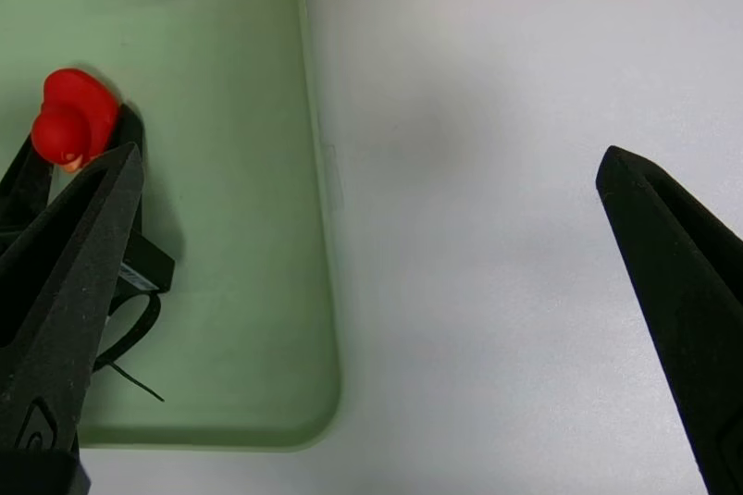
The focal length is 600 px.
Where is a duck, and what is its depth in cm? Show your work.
Pixel: (72, 117)
Edges: (53, 163), (92, 76)
Apparent span = sqrt((92 - 53)**2 + (163 - 76)**2) = 95 px
True span ~ 4.8 cm
Depth = focal length * true span / apparent span = 600 * 4.8 / 95 = 30.3 cm
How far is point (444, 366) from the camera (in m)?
0.273
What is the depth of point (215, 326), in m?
0.306
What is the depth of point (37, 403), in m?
0.077
